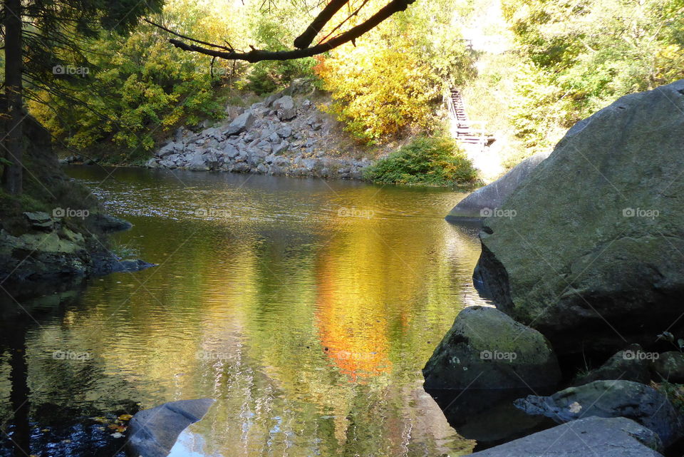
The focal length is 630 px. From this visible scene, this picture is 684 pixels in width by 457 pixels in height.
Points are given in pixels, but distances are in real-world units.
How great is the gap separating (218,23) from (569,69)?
26902mm

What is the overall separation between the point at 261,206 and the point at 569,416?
17246 millimetres

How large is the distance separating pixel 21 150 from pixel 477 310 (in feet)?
33.7

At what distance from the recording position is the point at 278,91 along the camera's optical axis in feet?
146

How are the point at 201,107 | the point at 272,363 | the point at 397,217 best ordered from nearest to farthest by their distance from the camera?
1. the point at 272,363
2. the point at 397,217
3. the point at 201,107

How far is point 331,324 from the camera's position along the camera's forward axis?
9469 mm

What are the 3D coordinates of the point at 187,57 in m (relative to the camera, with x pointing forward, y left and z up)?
(41.88, 10.34, 11.41)

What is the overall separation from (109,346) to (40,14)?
8008mm

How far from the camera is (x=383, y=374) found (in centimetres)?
746

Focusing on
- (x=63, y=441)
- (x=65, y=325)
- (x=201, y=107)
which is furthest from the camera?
(x=201, y=107)

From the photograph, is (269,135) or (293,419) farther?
(269,135)

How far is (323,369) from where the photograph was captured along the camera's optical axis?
7586 millimetres

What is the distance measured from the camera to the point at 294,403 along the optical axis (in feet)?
21.4

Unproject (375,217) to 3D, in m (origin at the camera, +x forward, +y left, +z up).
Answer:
(20.62, -1.09, 0.35)

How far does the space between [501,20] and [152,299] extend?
28.8 metres

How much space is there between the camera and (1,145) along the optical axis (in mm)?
12727

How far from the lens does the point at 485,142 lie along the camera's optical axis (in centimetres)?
3394

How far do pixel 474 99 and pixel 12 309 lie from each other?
3123 centimetres

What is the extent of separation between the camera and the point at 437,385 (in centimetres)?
712

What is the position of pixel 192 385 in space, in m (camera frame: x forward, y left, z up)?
(6.89, 1.64, -1.72)

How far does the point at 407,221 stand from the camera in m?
20.0

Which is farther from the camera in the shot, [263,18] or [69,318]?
[263,18]

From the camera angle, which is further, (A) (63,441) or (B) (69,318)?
(B) (69,318)
